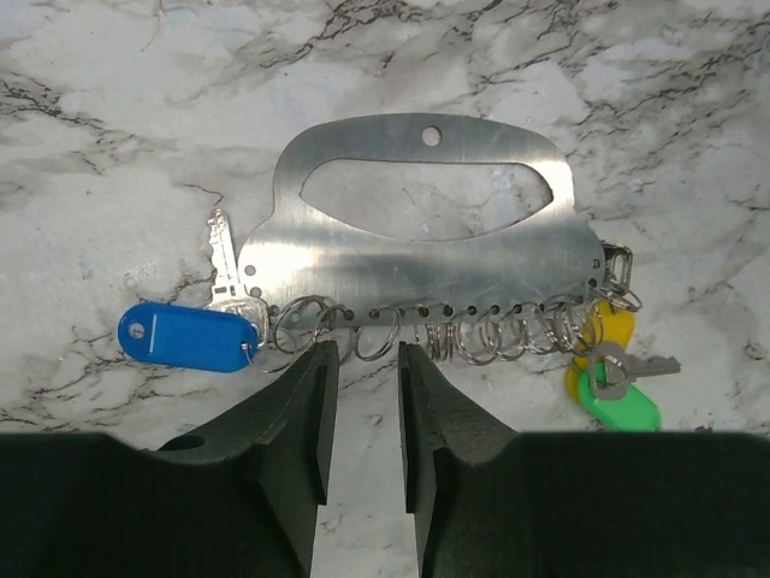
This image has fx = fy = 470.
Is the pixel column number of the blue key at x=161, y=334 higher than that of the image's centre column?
no
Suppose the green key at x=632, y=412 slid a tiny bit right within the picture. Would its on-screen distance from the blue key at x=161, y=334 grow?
yes
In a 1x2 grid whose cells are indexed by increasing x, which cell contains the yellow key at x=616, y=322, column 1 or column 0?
column 1
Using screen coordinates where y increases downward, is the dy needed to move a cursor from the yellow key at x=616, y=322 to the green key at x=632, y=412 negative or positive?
positive
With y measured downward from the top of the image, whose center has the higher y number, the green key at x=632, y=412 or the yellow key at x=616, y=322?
the green key
